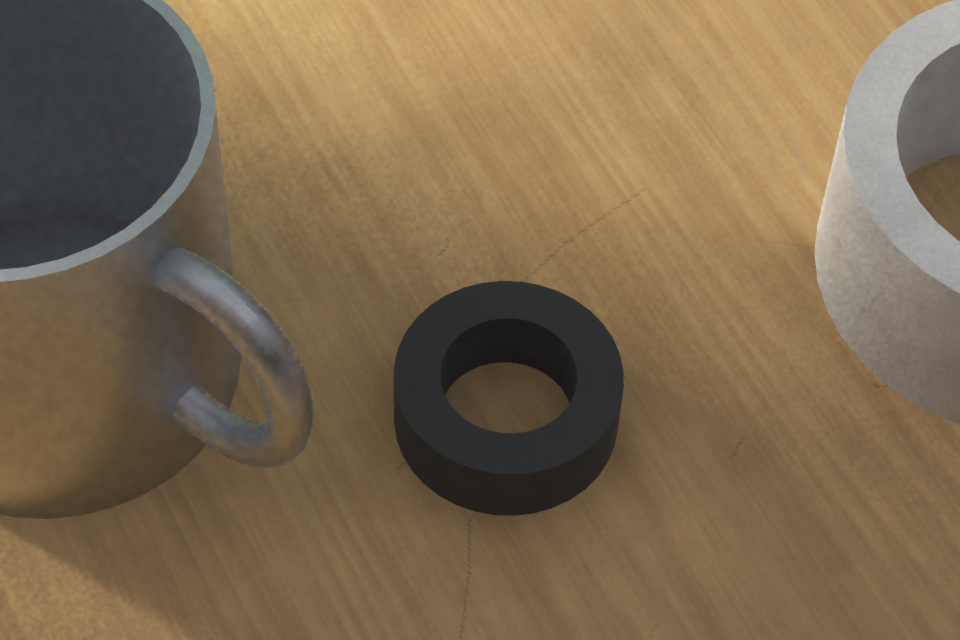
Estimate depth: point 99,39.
533 mm.
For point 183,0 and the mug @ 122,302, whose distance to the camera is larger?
Point 183,0.
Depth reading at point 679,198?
605 mm.
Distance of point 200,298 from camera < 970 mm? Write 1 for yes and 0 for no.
1
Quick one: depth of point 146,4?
512 mm.
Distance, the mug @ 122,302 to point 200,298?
18 mm.
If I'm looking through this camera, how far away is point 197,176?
488 mm.
